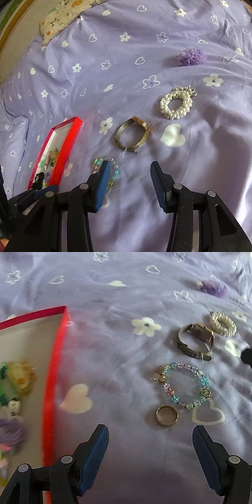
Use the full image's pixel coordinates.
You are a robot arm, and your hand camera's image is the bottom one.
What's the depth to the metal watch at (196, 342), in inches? 8.8
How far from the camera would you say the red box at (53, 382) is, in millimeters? 170
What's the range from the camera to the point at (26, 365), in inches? 6.6
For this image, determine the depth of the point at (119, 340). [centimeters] 22.0
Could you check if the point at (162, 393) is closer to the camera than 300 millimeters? Yes.
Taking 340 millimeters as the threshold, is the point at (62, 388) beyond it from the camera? No.
